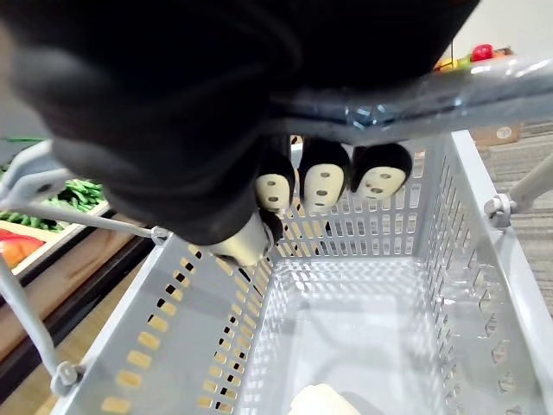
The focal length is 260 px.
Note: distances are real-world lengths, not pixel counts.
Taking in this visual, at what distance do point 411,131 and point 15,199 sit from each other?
5.98 inches

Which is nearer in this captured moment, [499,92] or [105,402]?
[499,92]

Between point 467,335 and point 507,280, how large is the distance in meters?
0.070

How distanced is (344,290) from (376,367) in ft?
0.290

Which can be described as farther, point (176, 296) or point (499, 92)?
point (176, 296)

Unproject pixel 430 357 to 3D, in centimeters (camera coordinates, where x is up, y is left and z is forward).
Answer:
(-13.7, -15.8, 25.5)

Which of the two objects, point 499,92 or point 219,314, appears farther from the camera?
point 219,314

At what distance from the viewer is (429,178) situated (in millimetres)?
241

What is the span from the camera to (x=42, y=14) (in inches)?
1.44

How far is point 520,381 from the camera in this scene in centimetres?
10.1

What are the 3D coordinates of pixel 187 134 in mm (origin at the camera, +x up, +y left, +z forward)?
(17, 17, 53)

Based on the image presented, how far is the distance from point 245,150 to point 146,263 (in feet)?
0.606

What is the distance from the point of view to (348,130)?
64 millimetres

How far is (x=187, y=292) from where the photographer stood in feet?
0.771

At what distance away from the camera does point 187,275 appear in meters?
0.238

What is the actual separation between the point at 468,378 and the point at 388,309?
0.141 m

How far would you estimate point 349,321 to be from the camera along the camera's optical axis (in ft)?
1.003

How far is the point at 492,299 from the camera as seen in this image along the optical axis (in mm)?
126

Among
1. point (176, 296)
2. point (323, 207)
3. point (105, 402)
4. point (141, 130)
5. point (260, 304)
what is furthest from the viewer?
point (260, 304)

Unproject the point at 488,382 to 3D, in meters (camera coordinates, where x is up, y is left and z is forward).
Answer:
(-0.084, -0.112, 0.131)

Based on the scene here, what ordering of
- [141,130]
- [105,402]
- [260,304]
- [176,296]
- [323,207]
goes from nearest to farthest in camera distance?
[141,130]
[323,207]
[105,402]
[176,296]
[260,304]

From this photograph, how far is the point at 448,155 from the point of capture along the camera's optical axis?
19.3 cm

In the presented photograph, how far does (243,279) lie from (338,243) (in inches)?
5.21
